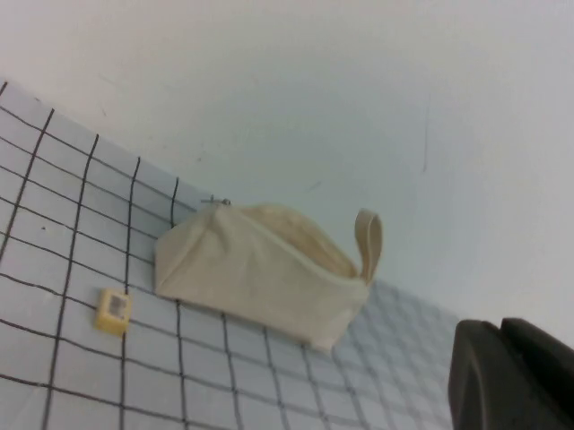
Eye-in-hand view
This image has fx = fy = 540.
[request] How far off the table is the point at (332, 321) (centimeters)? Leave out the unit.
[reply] 5.6
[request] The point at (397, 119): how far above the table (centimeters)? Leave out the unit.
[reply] 20.5
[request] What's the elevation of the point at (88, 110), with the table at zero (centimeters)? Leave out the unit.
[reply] 2.4
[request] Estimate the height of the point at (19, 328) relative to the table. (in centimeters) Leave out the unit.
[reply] 0.0
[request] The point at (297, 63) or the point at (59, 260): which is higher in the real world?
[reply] point at (297, 63)
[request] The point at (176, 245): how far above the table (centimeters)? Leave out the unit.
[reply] 3.8
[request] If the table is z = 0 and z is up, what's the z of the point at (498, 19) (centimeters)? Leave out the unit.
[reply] 35.7
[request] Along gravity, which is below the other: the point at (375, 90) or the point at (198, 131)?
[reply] point at (198, 131)
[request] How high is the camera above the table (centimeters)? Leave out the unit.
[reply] 29.4
